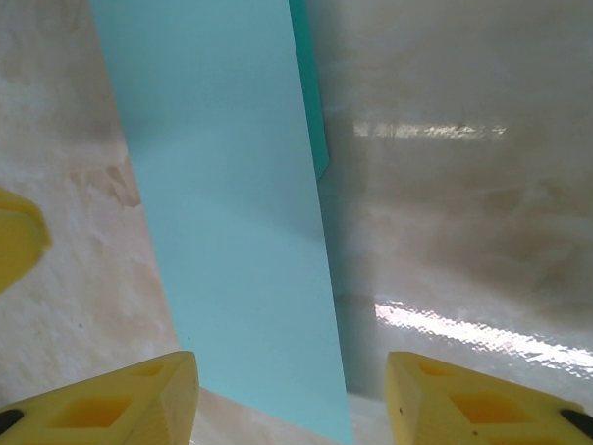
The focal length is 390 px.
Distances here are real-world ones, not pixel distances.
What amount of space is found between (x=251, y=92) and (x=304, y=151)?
0.028 metres

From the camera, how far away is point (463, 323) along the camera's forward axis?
4.67 inches

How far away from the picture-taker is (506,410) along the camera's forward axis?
6.9 centimetres

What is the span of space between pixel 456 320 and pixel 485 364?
0.016m

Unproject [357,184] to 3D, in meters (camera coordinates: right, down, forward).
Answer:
(0.020, -0.012, 0.125)

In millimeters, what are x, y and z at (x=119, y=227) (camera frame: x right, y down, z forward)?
(-91, 2, 195)

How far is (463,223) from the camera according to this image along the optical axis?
112 mm

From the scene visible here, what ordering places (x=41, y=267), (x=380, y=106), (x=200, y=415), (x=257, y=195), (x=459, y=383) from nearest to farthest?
1. (x=459, y=383)
2. (x=380, y=106)
3. (x=257, y=195)
4. (x=200, y=415)
5. (x=41, y=267)

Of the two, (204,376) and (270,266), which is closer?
(270,266)

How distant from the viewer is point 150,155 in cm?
16.4

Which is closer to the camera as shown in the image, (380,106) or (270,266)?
(380,106)

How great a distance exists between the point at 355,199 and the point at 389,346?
5.2cm

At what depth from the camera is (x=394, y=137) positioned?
0.380 ft

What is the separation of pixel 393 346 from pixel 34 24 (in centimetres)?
22.6

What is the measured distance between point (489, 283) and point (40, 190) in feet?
0.787

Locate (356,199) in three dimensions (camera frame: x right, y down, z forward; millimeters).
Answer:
(20, -7, 126)

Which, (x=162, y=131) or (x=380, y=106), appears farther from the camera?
(x=162, y=131)

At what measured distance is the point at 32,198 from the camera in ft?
0.764

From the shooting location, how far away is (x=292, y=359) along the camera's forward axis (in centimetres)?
15.1

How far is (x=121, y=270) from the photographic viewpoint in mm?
203

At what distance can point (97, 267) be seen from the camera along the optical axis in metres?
0.214

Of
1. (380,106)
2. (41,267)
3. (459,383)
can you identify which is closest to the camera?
(459,383)

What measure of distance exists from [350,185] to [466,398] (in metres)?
0.073
